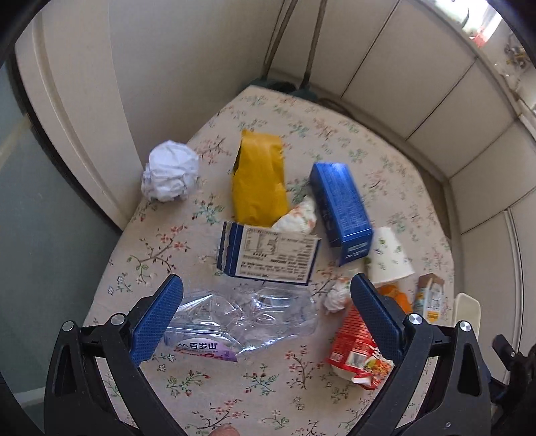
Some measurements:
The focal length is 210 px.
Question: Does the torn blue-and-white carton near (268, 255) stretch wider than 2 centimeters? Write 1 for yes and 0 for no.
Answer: 1

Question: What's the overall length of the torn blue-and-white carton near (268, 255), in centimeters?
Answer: 10.6 centimeters

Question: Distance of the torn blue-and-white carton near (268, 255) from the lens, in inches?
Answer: 8.3 inches

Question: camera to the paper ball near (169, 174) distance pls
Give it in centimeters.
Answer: 19.2 centimeters

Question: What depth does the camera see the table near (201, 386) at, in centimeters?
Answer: 16.3 centimeters

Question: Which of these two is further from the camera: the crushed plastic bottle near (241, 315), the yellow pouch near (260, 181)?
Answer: the yellow pouch

